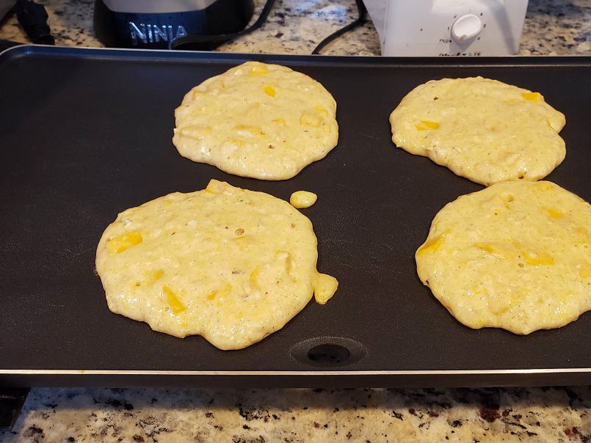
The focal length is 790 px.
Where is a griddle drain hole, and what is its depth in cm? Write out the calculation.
Position in the image: (328, 351)
Edges: (291, 352), (364, 350)
Apparent size = √((364 − 291)² + (352 − 350)²) = 73 px
Physical size ≈ 4.2 cm
Depth = focal length × physical size ÷ apparent size = 790 × 4.2 ÷ 73 = 45.5 cm
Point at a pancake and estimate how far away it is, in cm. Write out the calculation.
Position in the image: (211, 265)
Edges: (96, 261), (334, 279)
Apparent size = √((334 − 96)² + (279 − 261)²) = 239 px
Physical size ≈ 14.7 cm
Depth = focal length × physical size ÷ apparent size = 790 × 14.7 ÷ 239 = 48.6 cm
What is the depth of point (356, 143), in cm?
58.3
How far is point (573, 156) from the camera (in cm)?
58.2
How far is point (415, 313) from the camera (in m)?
0.47
